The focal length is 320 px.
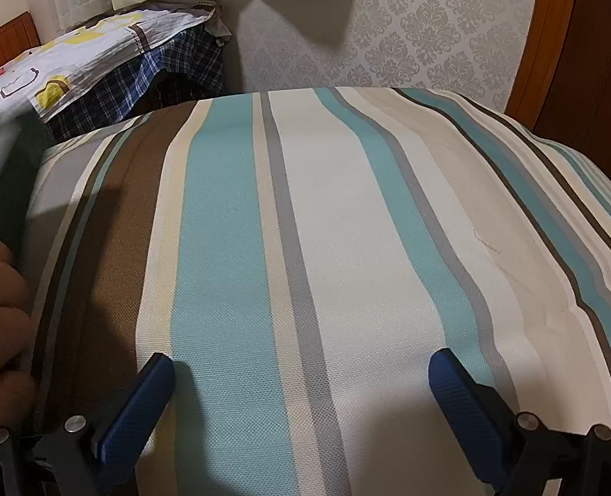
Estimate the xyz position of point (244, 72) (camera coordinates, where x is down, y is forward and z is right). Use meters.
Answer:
(-0.496, 0.778, -0.169)

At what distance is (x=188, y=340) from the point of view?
0.115m

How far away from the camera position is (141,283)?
13.1cm

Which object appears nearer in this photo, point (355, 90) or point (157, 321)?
point (157, 321)

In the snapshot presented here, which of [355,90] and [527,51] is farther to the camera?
[527,51]

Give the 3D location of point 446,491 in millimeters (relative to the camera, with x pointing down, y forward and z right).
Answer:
(84, 77, 50)

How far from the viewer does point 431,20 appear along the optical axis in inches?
17.20

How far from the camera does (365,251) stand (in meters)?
0.143

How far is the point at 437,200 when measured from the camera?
165 mm

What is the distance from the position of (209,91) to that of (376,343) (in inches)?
35.25

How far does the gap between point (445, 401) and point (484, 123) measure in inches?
10.45

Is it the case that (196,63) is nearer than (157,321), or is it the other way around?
(157,321)

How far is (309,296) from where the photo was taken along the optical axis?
5.04 inches

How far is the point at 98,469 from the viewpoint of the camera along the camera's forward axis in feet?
0.156

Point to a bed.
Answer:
(27, 72)

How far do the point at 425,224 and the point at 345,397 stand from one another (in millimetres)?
96

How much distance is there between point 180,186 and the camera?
170 mm

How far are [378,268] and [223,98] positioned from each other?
26.2 centimetres
